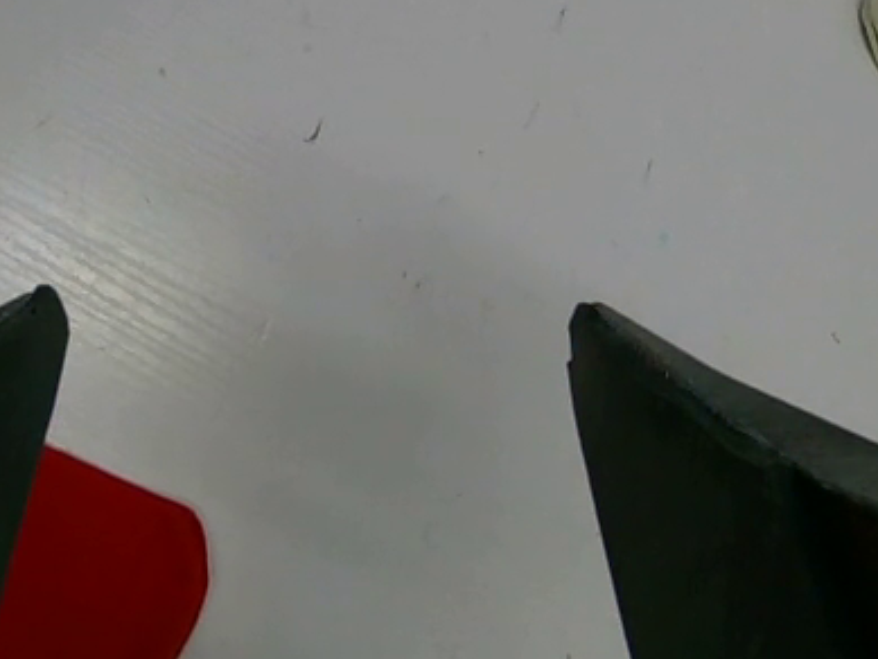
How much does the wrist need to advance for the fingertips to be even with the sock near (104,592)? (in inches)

0.5 in

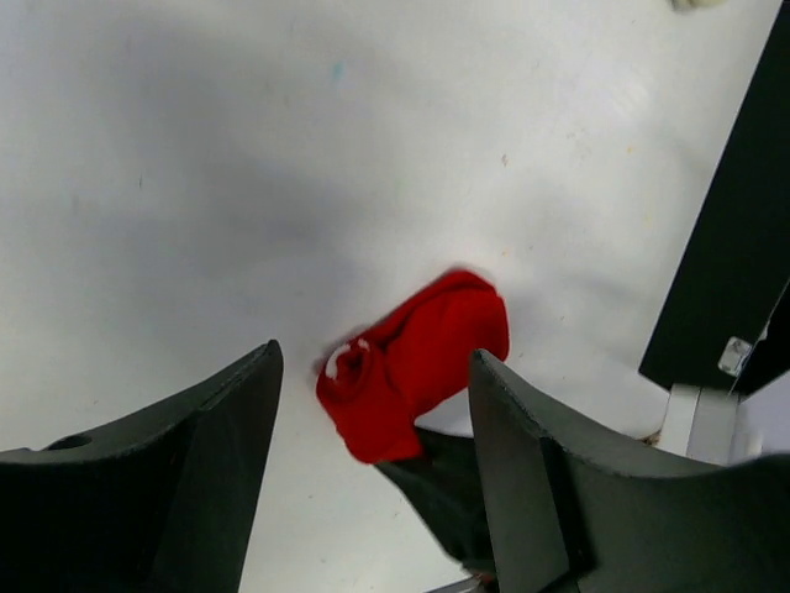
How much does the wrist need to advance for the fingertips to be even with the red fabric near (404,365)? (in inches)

2.1 in

